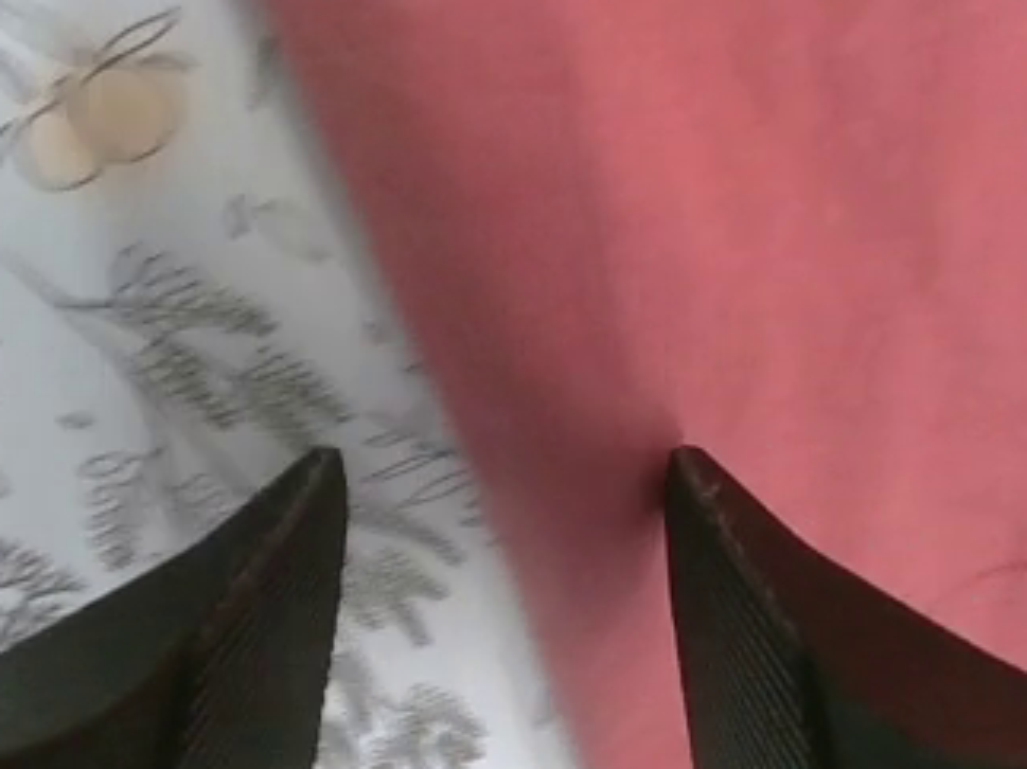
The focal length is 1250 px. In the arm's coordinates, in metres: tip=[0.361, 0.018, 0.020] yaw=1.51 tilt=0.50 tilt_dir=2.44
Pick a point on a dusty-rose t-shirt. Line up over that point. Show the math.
Dusty-rose t-shirt: at (904, 7)
Where the gripper would land: (485, 440)
Gap right in the image ≈ 0.051 m
Gap up in the image ≈ 0.050 m
Image right, in the arm's axes = (cos(yaw), sin(yaw)) = (cos(1.51), sin(1.51)) = (0.061, 0.998)
Image up, in the arm's axes = (-sin(yaw), cos(yaw)) = (-0.998, 0.061)
Move = gap right × image right + gap up × image up = 0.051 × (0.061, 0.998) + 0.050 × (-0.998, 0.061) = (-0.047, 0.054) m
Target = tip + move = (0.361, 0.018) + (-0.047, 0.054) = (0.314, 0.072) m
Length of the move = √((-0.047)² + 0.054²) = 0.072 m
Already lined up (within 0.02 m)? 0.072 ≥ 0.02, so no
